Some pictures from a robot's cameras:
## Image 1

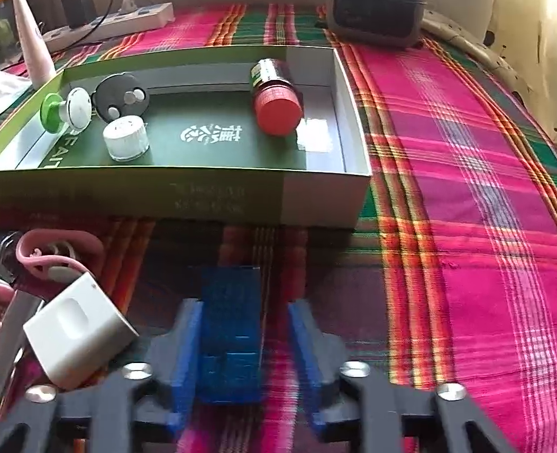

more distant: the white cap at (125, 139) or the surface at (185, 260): The white cap at (125, 139)
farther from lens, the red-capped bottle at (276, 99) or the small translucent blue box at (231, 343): The red-capped bottle
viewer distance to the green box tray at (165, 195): 14.5cm
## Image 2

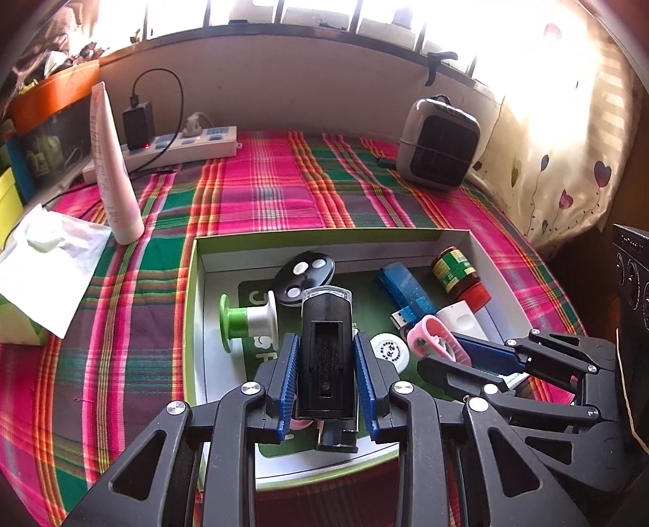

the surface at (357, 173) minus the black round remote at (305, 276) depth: 16.8cm
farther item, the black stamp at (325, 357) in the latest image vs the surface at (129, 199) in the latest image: The surface at (129, 199) in the latest image
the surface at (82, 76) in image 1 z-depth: 23.3cm
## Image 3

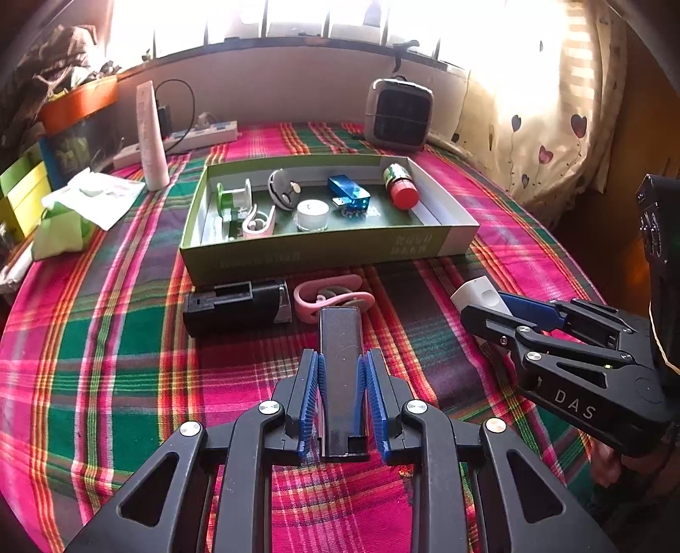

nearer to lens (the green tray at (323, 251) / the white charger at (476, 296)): The white charger
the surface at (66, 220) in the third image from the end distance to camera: 15.7cm
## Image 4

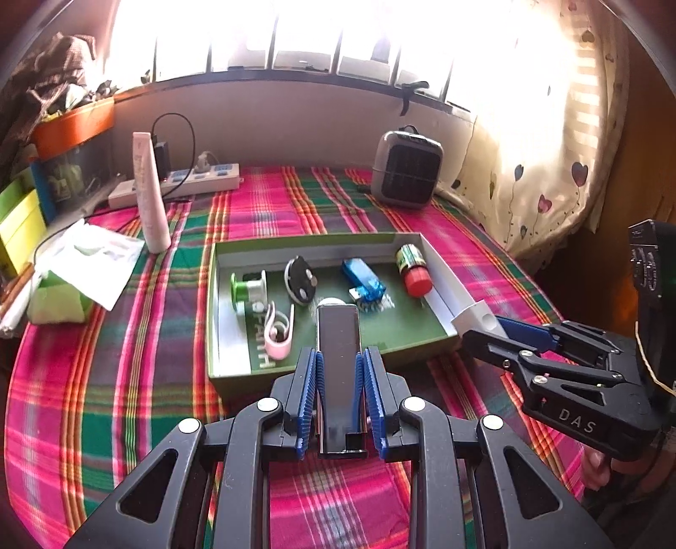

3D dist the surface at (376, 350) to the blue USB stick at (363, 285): 14.6cm
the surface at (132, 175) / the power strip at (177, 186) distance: 26.6cm
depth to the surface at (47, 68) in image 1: 27.1cm
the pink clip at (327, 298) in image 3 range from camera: 16.3cm
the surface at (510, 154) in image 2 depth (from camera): 41.9cm
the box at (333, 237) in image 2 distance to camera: 17.9cm
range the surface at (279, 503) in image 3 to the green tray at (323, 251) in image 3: 15.7cm
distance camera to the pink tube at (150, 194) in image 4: 21.2cm
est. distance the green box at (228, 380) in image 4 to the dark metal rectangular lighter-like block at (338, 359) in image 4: 7.9cm
